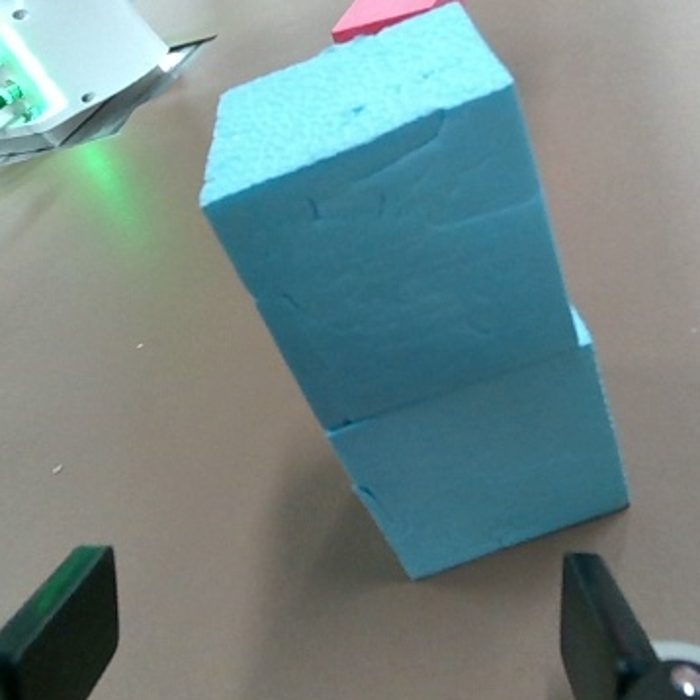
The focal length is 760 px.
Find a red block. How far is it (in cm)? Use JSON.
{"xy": [380, 6], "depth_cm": 41.6}
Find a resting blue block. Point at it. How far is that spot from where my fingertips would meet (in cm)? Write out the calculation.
Where the fingertips would meet: at (346, 568), depth ≈ 16.4 cm
Resting blue block: at (466, 474), depth ≈ 18.3 cm
Ahead = object depth - fingertip depth = 18.3 - 16.4 = 1.9 cm
Right of the fingertips ≈ 2.8 cm
Down from the fingertips ≈ -1.6 cm
Distance = √(ahead² + right² + down²) = √(1.9² + 2.8² + (-1.6)²) = 3.7 cm
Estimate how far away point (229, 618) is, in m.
0.213
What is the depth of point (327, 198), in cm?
13.5
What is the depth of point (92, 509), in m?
0.268
